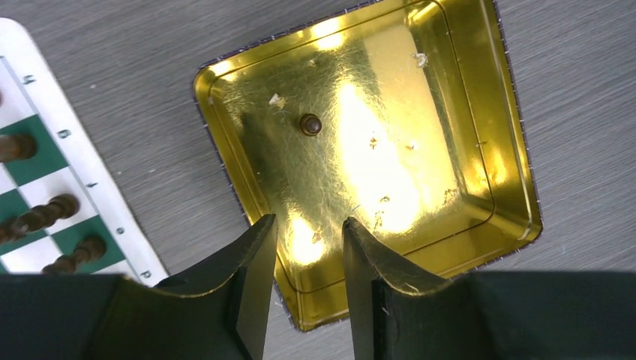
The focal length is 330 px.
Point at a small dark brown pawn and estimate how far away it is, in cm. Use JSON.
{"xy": [19, 148], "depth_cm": 19.5}
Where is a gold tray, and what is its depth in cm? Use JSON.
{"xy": [412, 164], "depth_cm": 24.0}
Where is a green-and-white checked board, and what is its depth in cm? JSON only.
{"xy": [64, 169], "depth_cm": 21.4}
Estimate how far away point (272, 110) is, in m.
0.221
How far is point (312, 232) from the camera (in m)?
0.241
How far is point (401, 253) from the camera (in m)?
0.250
